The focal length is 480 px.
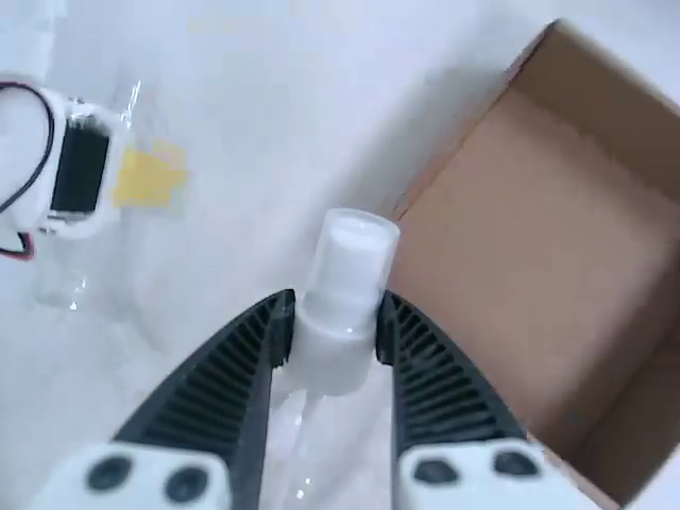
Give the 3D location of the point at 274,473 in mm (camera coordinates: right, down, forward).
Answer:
(-38, 112, 248)

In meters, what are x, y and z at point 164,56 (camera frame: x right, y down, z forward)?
(-0.105, -0.113, 0.274)

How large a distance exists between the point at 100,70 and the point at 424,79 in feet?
0.604

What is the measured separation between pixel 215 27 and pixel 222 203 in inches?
4.06

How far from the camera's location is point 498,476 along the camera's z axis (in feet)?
0.244

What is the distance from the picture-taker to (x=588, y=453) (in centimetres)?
24.1

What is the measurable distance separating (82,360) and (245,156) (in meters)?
0.139

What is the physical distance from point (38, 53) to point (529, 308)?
0.311 meters

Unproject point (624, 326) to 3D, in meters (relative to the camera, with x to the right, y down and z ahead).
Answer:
(0.145, 0.037, 0.252)

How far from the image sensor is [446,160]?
0.252 meters

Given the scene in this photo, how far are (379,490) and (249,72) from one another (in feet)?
0.775

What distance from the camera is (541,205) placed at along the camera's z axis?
0.259 meters

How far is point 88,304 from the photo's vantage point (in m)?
0.258

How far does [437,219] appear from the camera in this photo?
0.259 metres

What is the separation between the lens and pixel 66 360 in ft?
0.836

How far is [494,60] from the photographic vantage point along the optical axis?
0.273 metres

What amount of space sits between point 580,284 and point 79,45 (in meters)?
0.310

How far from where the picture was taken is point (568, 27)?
0.721 feet
